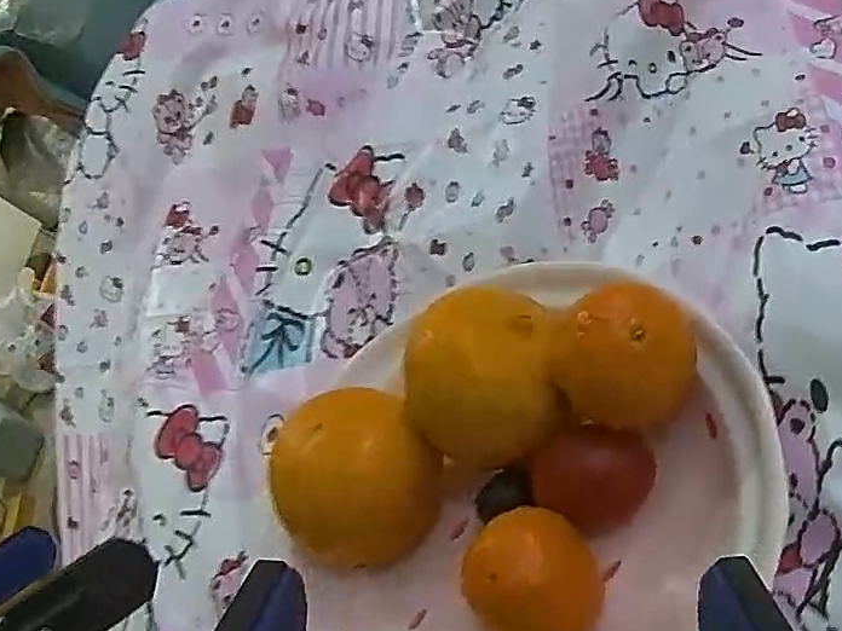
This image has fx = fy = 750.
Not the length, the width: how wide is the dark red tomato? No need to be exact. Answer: ~4 centimeters
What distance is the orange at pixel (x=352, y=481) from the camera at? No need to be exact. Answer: ~24 centimeters
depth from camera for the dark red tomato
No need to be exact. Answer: ~22 centimeters
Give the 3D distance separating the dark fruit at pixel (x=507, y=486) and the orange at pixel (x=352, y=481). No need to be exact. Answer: ~5 centimeters
